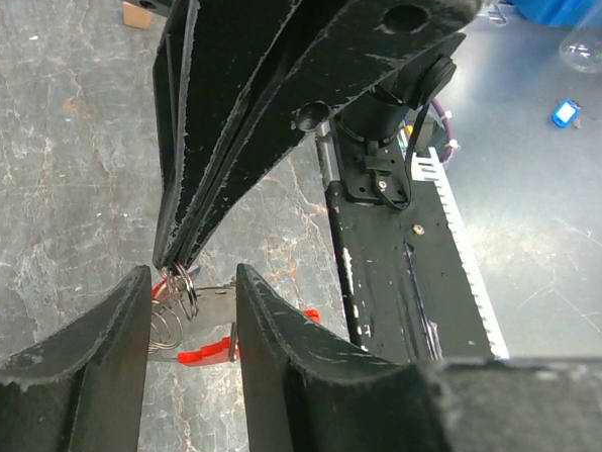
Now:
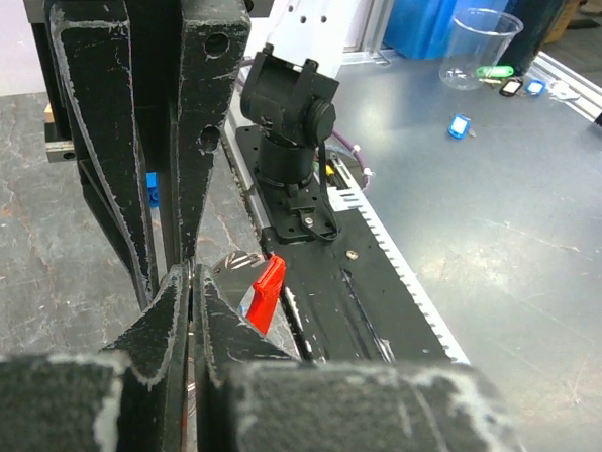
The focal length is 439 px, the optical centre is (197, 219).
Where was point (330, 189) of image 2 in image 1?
[412, 155]
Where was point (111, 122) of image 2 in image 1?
moved
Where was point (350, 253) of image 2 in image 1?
[417, 227]
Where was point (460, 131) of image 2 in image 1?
[564, 119]
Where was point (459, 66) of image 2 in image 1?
[586, 42]
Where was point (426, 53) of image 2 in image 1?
[553, 18]
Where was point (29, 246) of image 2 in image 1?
[92, 148]
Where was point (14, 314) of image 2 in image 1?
[71, 216]
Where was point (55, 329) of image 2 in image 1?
[110, 239]
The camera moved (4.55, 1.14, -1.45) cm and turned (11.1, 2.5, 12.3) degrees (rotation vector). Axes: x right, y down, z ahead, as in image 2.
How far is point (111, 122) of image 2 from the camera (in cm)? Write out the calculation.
Same point in image 1: it moved, so can't triangulate
Estimated depth: about 14.1 cm
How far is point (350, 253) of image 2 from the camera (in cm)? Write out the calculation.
Same point in image 1: (417, 227)
Lens distortion: small
With the camera's turn undone = (417, 227) rotated by (-11.1, -2.5, -12.3) degrees = (402, 266)
Parallax in x = 402 - 350 = 52 px
Pixels from centre = 402 - 197 = 205 px
Depth = (focal length * move right - pixels from centre * move ahead) / parallax = (439 * 4.55 - 205 * (-1.45)) / 52 = (1997.45 - (-297.25)) / 52 = 2294.7 / 52 = 44.1 cm
